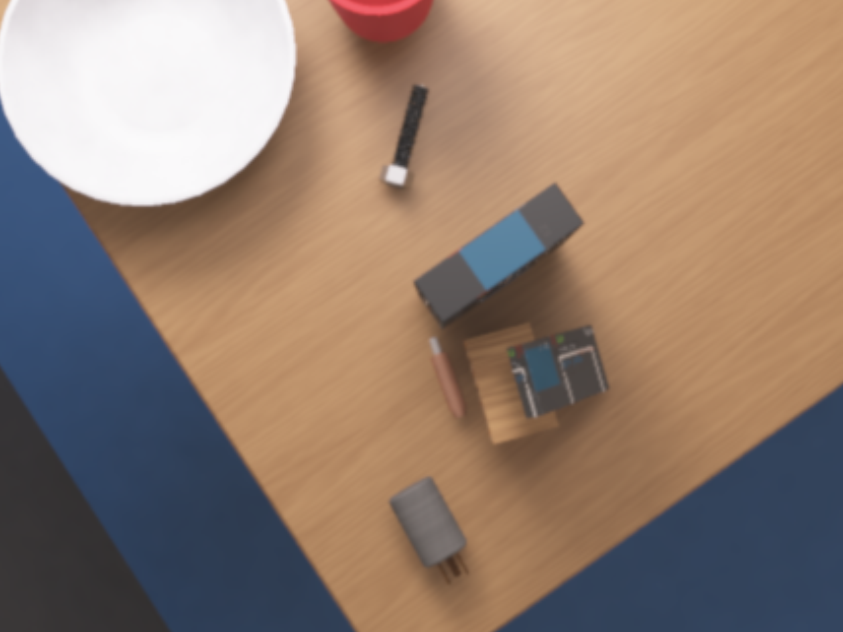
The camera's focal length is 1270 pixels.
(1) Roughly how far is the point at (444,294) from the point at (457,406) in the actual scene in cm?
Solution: 14
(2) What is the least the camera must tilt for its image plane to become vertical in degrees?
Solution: 88
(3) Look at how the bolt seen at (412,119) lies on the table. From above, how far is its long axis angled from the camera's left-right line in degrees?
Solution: 75
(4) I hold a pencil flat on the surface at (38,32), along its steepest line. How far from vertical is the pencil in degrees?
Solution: 40
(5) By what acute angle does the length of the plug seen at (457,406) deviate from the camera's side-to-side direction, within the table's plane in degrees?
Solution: 70
